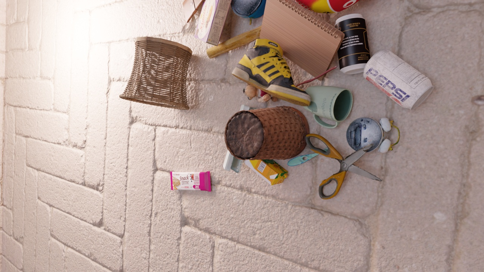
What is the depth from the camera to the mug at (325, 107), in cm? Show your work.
Opposite edges: (304, 107), (352, 107)
True span across the view ≈ 12.0 cm
Span in the image = 352 − 304 = 48 px
Focal length ≈ 350 px
Distance = focal length × true span / span in the image = 350 × 12.0 / 48 = 87.5 cm
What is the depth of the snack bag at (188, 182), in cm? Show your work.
Opposite edges: (170, 181), (211, 181)
True span across the view ≈ 14.1 cm
Span in the image = 211 − 170 = 41 px
Distance = focal length × true span / span in the image = 350 × 14.1 / 41 = 120.4 cm
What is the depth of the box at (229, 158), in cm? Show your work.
Opposite edges: (248, 105), (230, 170)
True span across the view ≈ 19.8 cm
Span in the image = √((248 − 230)² + (170 − 105)²) = 67 px
Distance = focal length × true span / span in the image = 350 × 19.8 / 67 = 103.4 cm
